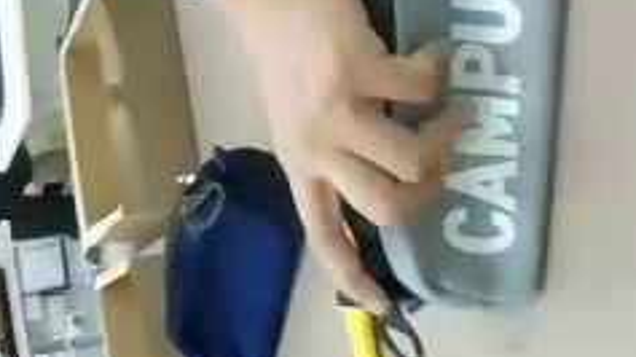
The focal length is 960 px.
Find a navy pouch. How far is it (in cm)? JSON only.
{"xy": [232, 267], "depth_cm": 75.0}
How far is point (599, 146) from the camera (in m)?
0.433
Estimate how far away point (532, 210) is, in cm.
45.7
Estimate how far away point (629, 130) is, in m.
0.414
